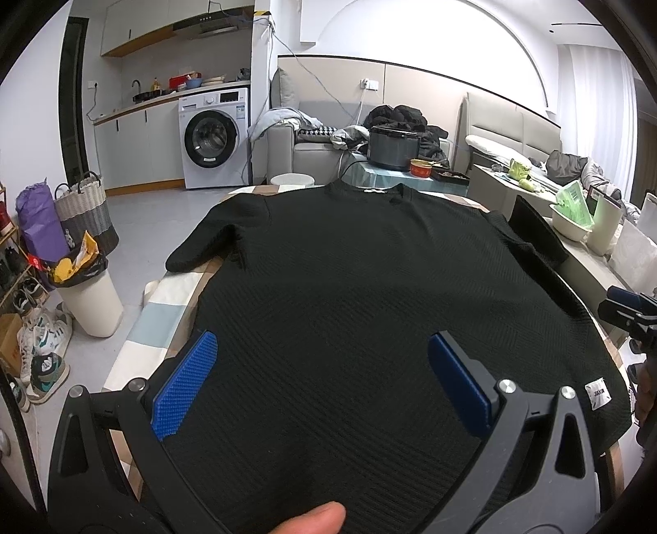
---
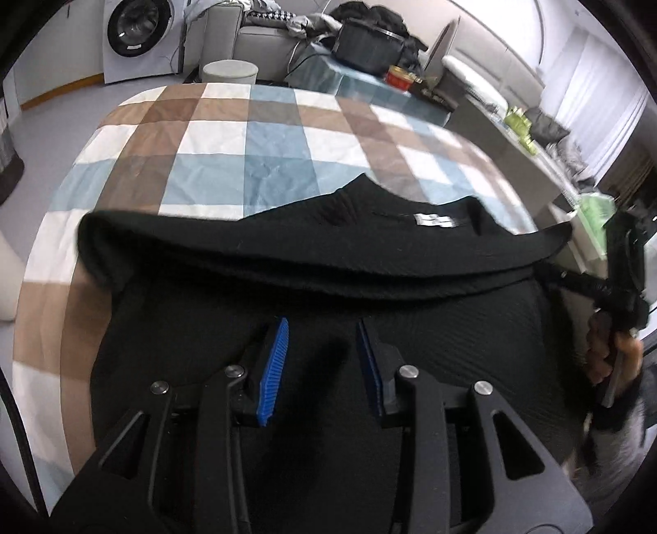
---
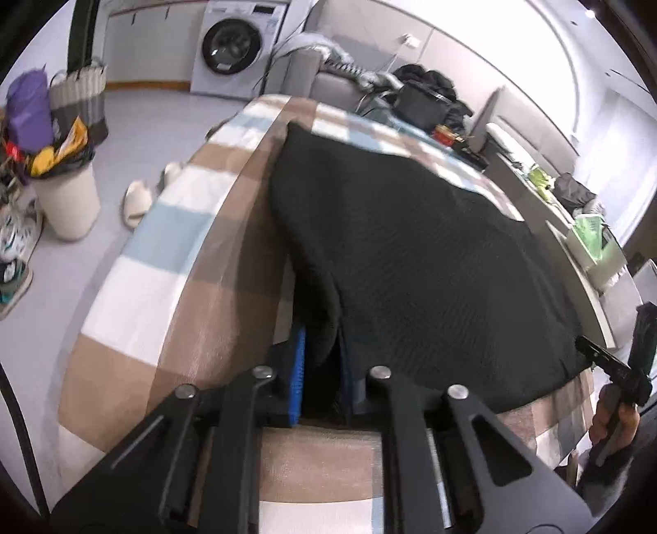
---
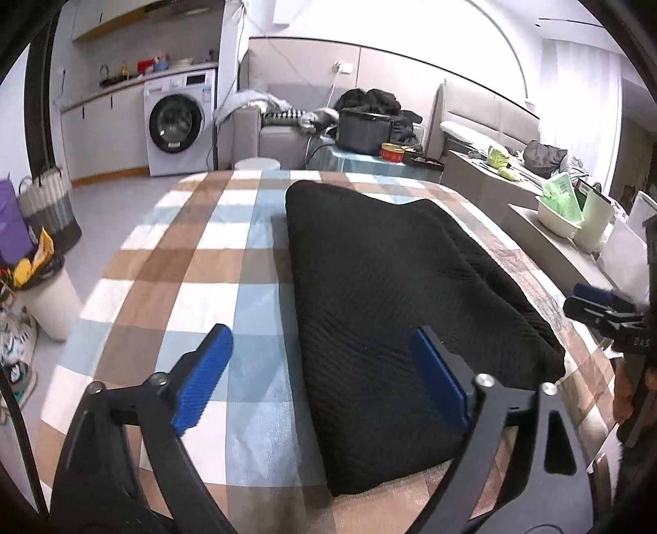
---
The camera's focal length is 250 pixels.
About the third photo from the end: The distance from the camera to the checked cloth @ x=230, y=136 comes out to two hundred thirty-nine millimetres.
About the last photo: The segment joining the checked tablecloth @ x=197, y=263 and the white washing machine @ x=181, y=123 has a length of two thousand millimetres.
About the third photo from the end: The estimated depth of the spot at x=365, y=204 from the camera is two hundred twenty-four millimetres.
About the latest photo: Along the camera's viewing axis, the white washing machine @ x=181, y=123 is one thousand six hundred fifteen millimetres out.
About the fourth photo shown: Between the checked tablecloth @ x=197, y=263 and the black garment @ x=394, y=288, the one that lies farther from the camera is the checked tablecloth.
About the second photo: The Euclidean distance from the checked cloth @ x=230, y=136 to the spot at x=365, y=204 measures one hundred sixty-three millimetres.
